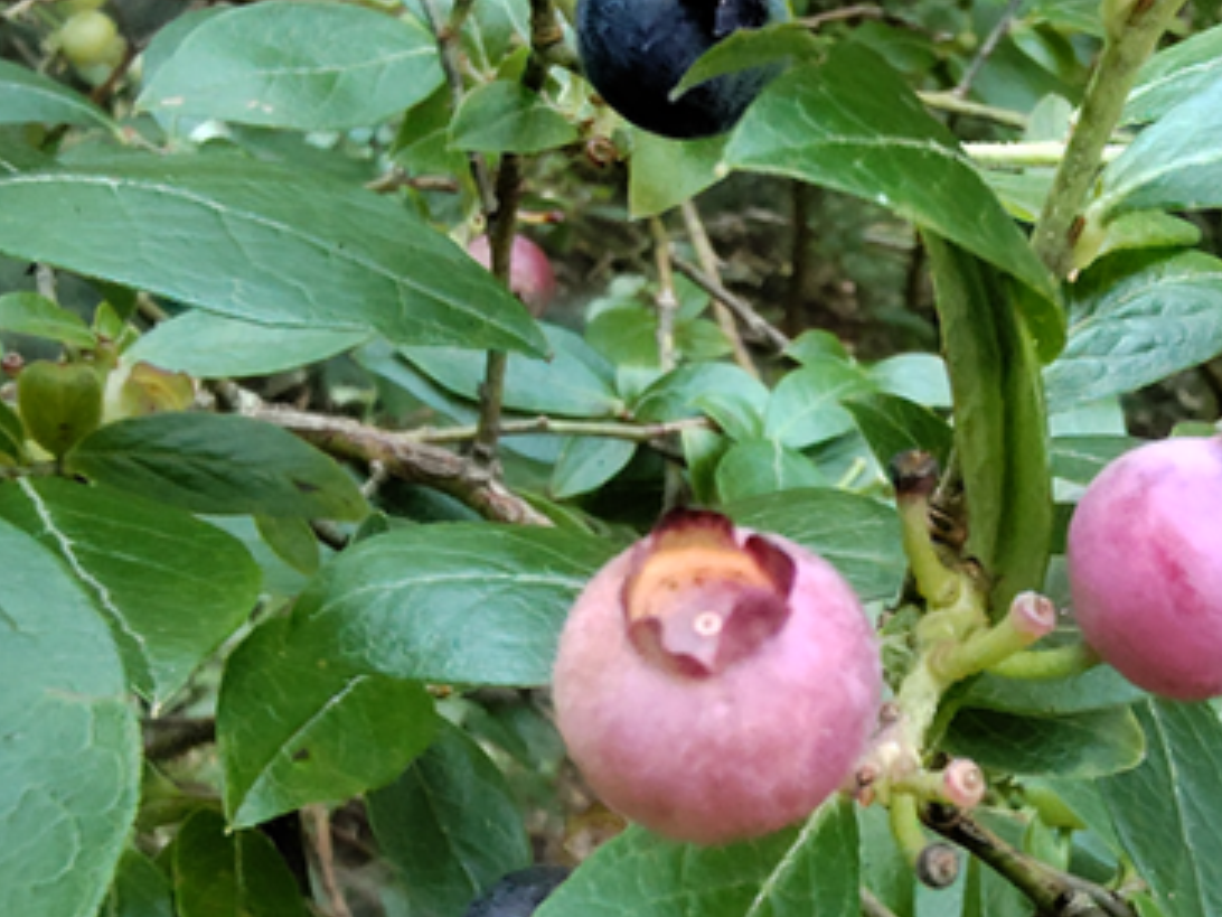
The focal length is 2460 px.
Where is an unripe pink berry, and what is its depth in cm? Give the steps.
Position in the image: (713, 680)
Endpoints: (552, 676), (881, 683)
Apparent size = √((881 - 552)² + (683 - 676)²) = 329 px
True size ≈ 1.0 cm
Distance = focal length · true size / apparent size = 2460 · 1.0 / 329 = 7.5 cm
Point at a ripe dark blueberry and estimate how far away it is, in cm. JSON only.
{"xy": [673, 21], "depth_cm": 12.4}
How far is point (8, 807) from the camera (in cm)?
8.3
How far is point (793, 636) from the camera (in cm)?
7.8
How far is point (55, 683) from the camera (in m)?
0.086
